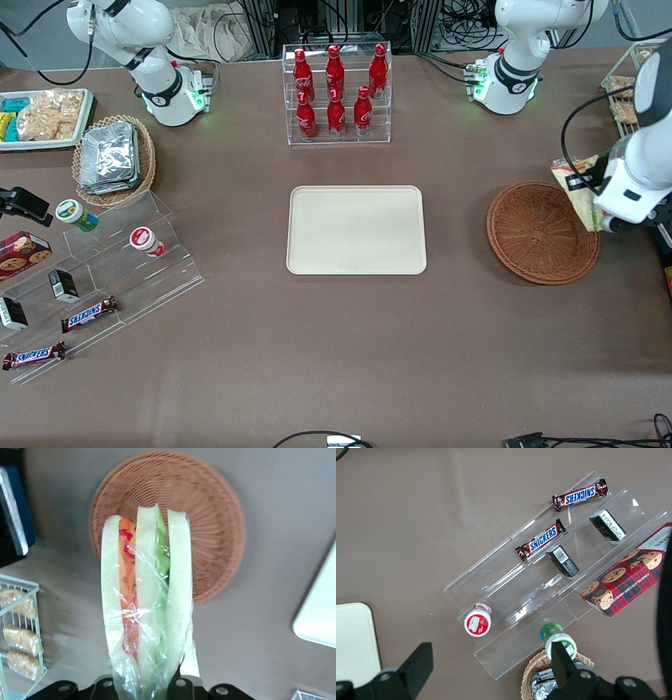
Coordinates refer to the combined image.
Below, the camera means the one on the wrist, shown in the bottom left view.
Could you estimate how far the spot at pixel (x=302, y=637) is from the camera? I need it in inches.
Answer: I'd say 20.9in.
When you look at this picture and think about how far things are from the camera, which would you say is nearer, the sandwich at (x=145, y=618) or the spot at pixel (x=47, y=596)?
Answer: That's the sandwich at (x=145, y=618).
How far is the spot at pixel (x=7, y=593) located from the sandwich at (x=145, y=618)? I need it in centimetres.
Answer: approx 62.6cm
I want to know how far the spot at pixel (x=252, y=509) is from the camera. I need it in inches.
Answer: 17.9in, roughly.
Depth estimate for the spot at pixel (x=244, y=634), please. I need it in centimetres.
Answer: Around 56.6cm.
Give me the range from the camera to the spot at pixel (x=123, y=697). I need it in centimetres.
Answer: That's 10.8cm.
